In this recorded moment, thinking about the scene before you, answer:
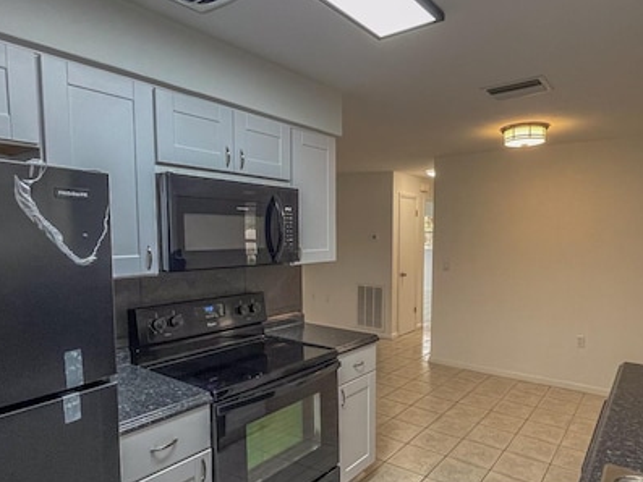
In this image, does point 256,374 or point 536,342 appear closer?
point 256,374

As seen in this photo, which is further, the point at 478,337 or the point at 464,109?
the point at 478,337

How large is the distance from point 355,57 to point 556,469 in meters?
2.73

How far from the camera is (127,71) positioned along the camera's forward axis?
1.78 metres

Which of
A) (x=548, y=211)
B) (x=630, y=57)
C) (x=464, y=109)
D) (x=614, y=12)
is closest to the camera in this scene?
(x=614, y=12)

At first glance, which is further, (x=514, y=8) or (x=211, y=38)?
(x=211, y=38)

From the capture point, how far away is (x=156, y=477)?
1.48 metres

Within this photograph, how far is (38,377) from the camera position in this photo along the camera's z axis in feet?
3.85

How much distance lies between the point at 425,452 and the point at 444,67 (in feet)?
8.01

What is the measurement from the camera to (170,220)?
1.85m

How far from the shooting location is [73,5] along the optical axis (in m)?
1.62

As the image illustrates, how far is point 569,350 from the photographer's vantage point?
3886 mm

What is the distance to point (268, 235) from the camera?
2.19 meters

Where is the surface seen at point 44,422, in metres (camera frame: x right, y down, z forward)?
(-0.71, 0.48, 1.18)

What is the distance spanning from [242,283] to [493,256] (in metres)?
2.92

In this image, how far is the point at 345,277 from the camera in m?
6.35

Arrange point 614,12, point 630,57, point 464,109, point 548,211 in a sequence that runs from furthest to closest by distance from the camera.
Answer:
1. point 548,211
2. point 464,109
3. point 630,57
4. point 614,12

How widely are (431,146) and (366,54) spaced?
223cm

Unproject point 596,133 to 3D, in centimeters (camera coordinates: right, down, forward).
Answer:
(232, -89, 344)

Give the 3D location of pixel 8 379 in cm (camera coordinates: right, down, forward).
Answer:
(-75, 34, 113)

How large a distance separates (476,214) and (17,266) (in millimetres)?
4126

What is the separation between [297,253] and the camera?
2360 mm

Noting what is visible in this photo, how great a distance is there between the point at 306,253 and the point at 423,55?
1.20 metres
